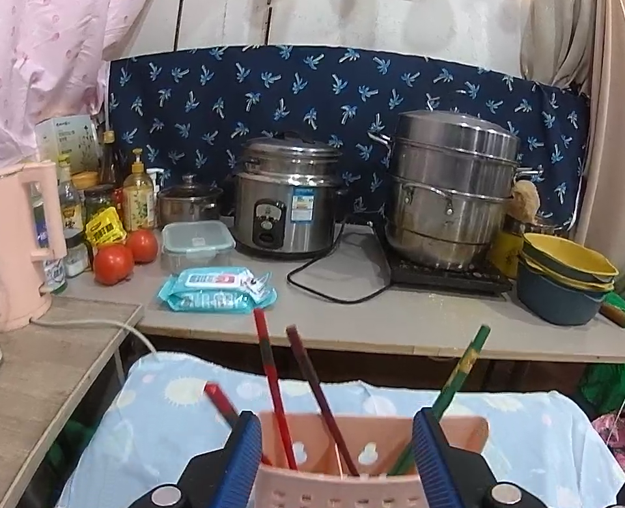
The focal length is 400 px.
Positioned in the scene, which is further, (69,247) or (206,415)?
(69,247)

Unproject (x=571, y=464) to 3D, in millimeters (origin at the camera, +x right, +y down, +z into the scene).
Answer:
(341, 265, 390)

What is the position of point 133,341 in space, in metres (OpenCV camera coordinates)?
(-0.287, 0.131, 0.583)

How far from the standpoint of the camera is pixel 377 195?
45.92 inches

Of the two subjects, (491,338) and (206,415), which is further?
(491,338)

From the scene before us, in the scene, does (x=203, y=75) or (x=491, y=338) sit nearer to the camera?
(x=491, y=338)

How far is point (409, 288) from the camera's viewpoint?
0.823 meters

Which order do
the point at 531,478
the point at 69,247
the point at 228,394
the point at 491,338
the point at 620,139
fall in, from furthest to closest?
1. the point at 620,139
2. the point at 69,247
3. the point at 491,338
4. the point at 228,394
5. the point at 531,478

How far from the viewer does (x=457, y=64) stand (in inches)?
39.07

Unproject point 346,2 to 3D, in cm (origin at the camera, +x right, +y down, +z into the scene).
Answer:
(9.0, -77.3, 104.8)

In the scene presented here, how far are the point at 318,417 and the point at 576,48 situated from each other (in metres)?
1.274

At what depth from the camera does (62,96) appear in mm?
858

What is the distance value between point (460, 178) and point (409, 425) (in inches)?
22.75

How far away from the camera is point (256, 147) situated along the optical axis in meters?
0.850

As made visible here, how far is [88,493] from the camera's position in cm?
30.5

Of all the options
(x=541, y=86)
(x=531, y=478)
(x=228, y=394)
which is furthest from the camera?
(x=541, y=86)

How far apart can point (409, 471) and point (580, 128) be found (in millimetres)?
1167

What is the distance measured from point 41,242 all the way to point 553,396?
0.867 meters

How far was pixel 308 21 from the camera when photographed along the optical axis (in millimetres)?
1072

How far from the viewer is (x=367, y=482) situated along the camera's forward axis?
0.218 m

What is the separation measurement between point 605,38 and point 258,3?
1029 mm

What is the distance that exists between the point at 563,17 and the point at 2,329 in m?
1.561

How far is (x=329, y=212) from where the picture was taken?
91.1cm
